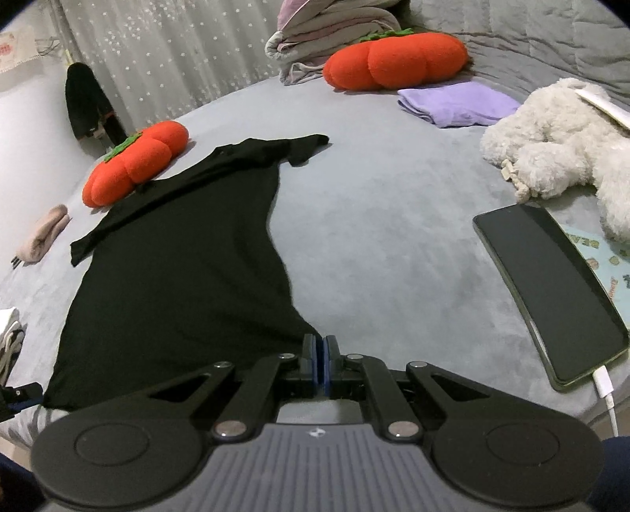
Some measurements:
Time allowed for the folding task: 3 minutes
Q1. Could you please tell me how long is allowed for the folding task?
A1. 3 minutes

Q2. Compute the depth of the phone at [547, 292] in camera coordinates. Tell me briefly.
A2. About 165 mm from the camera.

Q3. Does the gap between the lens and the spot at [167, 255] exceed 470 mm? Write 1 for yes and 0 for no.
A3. 0

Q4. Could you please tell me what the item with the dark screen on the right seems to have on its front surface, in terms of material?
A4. Smooth, glossy glass

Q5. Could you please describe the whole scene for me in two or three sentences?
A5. A black garment is spread out on a grey bed, with two orange pumpkin-shaped cushions, a purple cloth and a stack of folded fabrics farther back. On the right are a fluffy cream-coloured item and a phone with a white cable plugged in. A grey curtain with a light pattern hangs in the background, and a dark gripper fills the bottom of the view.

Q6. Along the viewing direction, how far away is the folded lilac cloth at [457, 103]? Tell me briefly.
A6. Somewhere near 395 mm.

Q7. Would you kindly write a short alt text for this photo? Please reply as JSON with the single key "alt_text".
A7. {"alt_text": "A black garment laid out on a grey bed, with orange pumpkin-shaped cushions, folded fabrics and a phone around it, seen above a dark gripper."}

